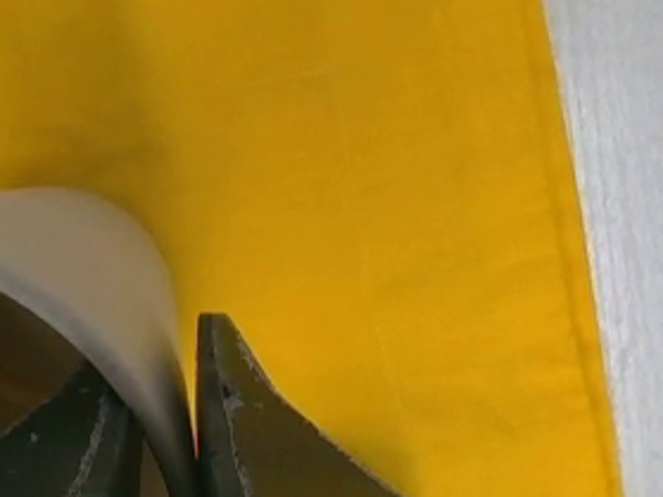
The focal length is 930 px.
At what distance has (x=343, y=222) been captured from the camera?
0.24 m

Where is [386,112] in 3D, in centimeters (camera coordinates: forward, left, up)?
(23.0, -1.3, 3.3)

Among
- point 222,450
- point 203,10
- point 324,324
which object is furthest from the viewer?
point 324,324

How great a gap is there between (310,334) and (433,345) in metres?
0.03

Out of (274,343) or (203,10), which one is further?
(274,343)

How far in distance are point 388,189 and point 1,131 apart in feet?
0.32

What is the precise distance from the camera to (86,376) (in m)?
0.11

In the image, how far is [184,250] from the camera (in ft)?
0.77

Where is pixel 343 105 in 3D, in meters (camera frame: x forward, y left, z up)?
(0.229, -0.002, 0.035)

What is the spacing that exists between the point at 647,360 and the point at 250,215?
108mm

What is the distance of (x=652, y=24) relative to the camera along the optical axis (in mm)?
231

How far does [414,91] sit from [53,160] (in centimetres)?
9.1

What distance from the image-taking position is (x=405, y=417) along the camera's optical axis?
24.9 cm

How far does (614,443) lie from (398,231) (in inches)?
3.15

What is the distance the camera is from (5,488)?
0.262ft

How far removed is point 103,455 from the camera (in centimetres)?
9.0

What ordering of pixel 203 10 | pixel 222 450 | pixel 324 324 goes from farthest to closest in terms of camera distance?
pixel 324 324 → pixel 203 10 → pixel 222 450

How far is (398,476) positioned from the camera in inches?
9.95

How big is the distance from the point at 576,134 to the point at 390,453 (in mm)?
94

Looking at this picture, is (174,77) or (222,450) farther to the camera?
(174,77)

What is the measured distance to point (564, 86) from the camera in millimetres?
232

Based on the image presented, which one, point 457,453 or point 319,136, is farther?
point 457,453

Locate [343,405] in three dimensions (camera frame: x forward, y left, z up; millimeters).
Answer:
(247, -2, -41)
